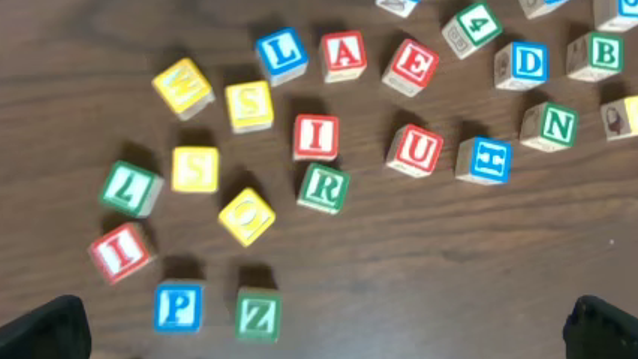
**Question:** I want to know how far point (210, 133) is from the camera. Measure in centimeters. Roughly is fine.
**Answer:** 37

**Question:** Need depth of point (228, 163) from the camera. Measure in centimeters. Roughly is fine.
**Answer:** 37

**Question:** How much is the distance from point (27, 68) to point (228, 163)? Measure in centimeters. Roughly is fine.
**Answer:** 17

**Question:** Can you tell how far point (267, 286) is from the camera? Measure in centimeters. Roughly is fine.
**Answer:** 37

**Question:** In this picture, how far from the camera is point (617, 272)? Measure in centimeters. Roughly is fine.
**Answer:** 41

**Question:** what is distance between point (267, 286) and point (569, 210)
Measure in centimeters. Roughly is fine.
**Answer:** 26

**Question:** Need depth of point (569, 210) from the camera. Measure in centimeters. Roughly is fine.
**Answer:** 40

